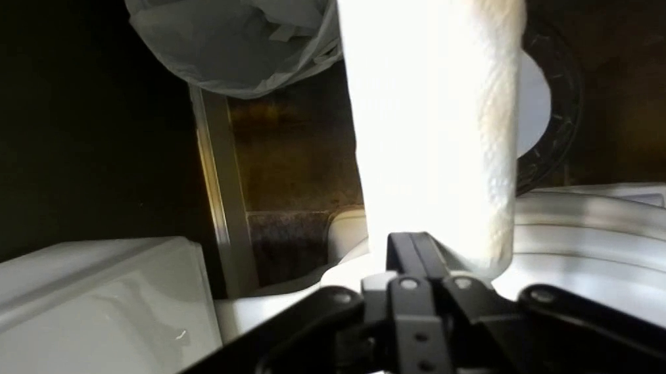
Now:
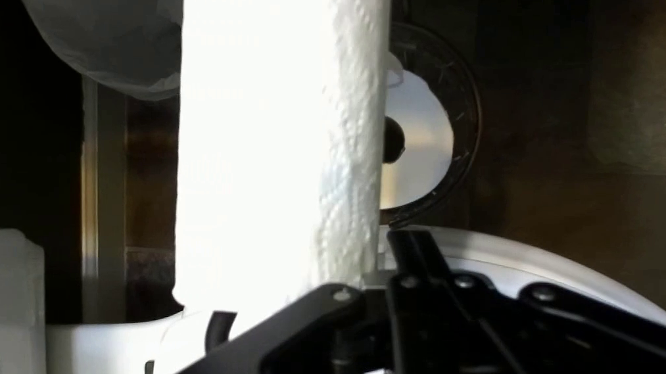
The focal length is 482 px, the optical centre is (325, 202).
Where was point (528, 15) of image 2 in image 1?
out of view
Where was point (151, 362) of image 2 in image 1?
hidden
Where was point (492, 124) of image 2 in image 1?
[587, 50]
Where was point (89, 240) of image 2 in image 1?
[217, 213]
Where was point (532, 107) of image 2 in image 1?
[631, 25]
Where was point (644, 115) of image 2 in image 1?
out of view
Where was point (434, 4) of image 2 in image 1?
out of view
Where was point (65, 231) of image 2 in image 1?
[197, 208]
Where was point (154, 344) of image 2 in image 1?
hidden
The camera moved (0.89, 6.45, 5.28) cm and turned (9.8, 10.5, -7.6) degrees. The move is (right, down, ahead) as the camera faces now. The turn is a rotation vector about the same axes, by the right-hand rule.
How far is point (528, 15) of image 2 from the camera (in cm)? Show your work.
Match in image 1: out of view, so can't triangulate
Estimated depth ≈ 68.6 cm
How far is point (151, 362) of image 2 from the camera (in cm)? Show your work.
Match in image 1: hidden, so can't triangulate
Estimated depth ≈ 40.4 cm
